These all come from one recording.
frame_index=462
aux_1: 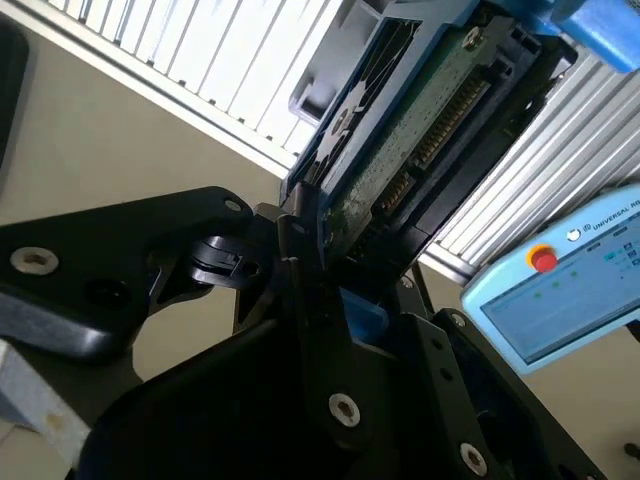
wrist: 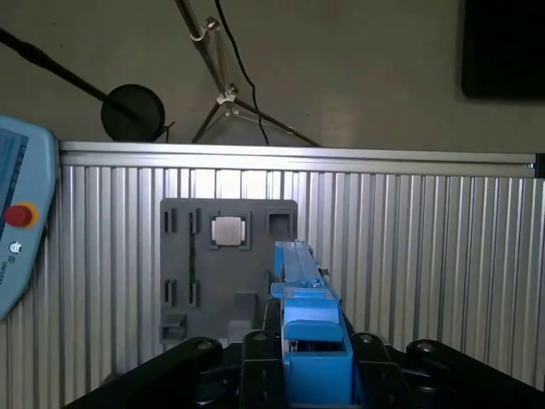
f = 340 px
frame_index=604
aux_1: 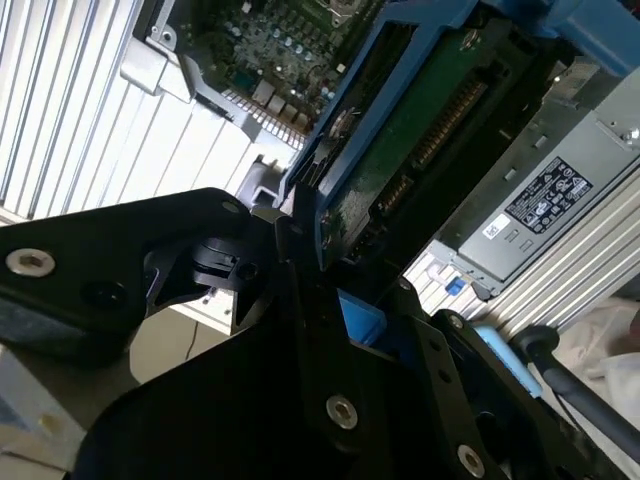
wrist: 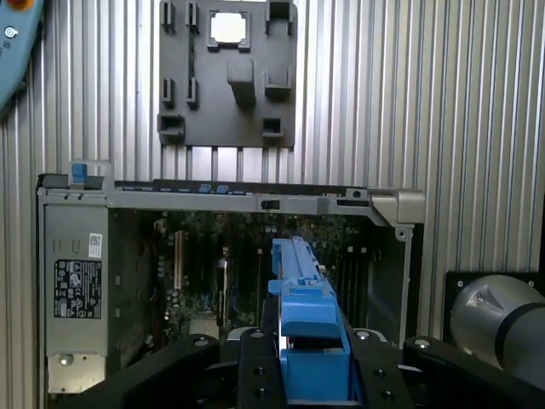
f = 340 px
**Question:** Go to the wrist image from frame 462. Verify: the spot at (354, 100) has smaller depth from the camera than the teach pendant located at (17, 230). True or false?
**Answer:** False

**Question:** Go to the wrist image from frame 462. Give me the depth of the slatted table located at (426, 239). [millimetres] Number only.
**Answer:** 530

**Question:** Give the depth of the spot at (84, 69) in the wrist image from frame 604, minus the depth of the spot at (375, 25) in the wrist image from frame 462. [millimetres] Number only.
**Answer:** -812

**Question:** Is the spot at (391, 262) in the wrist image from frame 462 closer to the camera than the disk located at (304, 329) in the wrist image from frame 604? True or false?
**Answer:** False

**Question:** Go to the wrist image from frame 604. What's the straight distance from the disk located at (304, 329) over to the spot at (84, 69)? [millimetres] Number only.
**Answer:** 553

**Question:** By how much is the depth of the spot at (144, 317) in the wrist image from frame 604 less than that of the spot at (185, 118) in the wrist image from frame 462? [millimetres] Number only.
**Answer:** 795

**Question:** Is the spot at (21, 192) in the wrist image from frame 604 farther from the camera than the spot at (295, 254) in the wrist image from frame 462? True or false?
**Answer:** True

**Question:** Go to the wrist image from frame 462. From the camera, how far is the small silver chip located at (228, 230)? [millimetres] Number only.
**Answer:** 497

